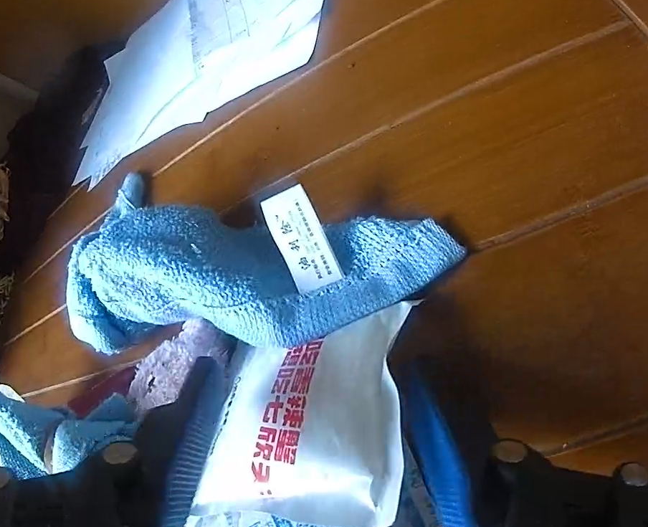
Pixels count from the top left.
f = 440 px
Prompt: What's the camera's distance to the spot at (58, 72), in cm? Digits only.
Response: 48.2

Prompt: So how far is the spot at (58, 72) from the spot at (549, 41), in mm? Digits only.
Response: 592

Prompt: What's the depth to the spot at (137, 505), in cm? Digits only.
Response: 6.8

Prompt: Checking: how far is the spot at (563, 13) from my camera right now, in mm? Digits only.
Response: 140

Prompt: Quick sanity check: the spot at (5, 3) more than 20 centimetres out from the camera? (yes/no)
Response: yes

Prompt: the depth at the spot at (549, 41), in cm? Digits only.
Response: 14.1

